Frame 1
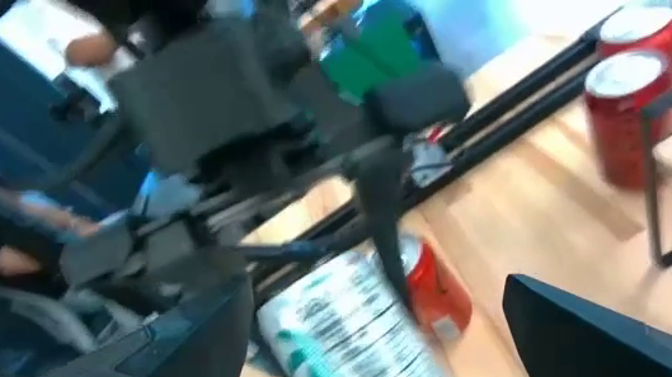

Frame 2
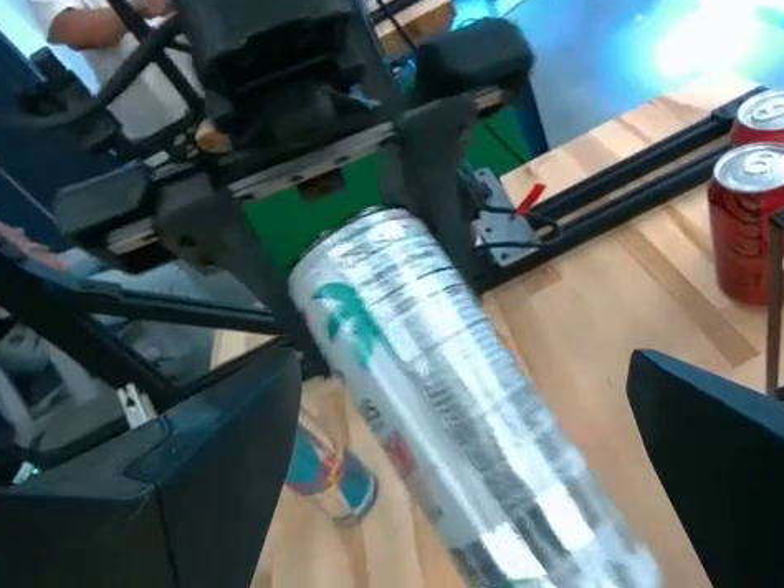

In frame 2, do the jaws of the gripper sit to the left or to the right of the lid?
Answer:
Left.
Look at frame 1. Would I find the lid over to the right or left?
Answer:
Right.
